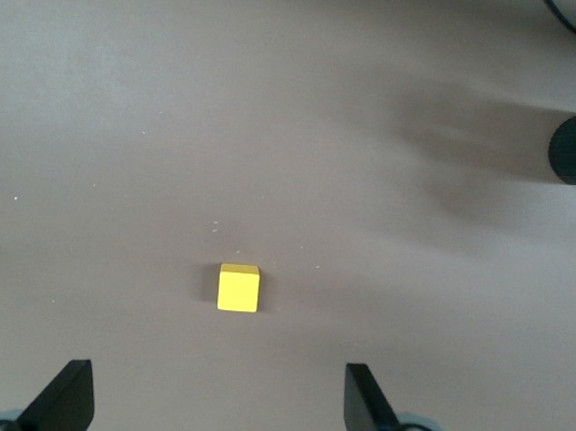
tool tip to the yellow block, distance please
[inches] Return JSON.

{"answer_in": 14.8}

